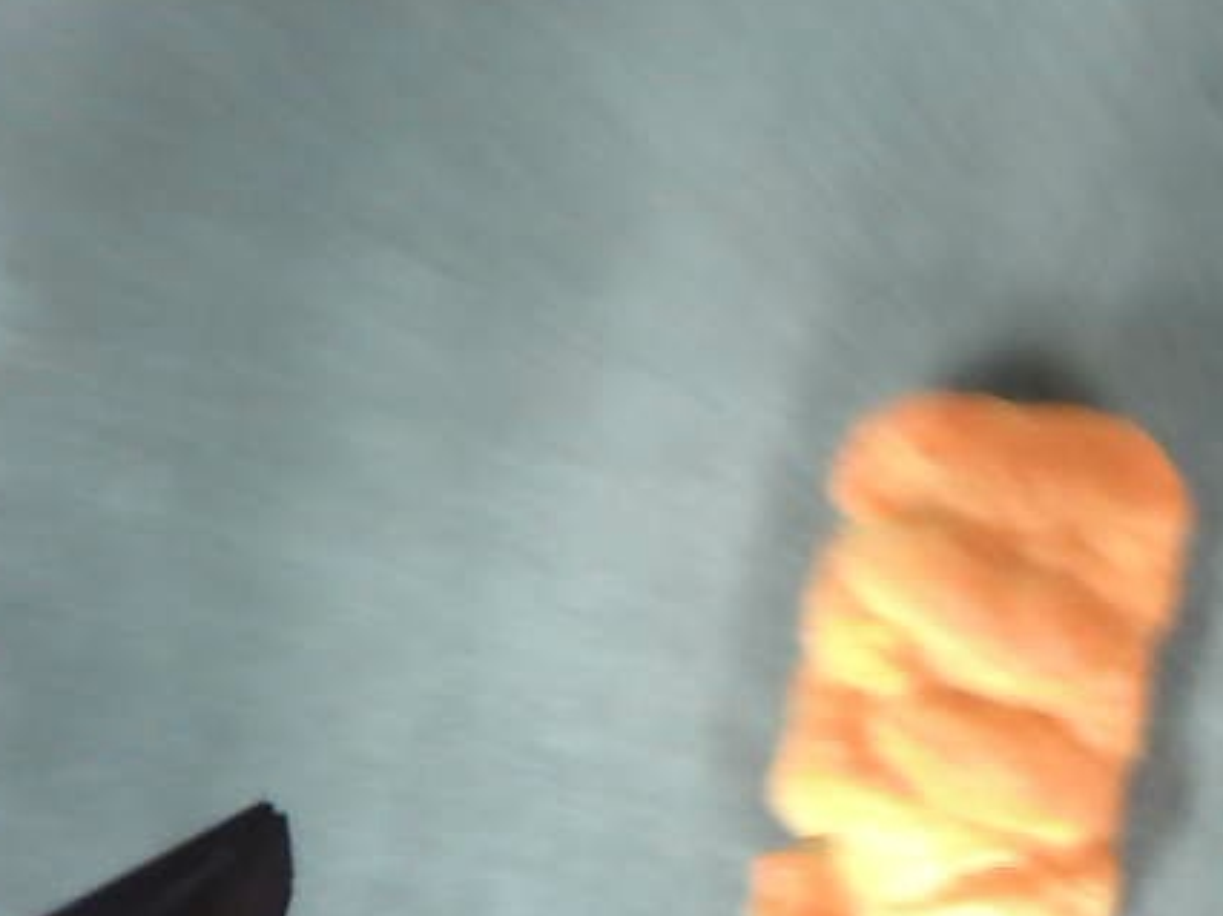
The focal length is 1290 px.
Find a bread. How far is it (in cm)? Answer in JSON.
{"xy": [977, 719], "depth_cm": 20.7}
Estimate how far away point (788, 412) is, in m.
0.25
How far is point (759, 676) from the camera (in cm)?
25.5
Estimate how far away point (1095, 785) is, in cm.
20.7
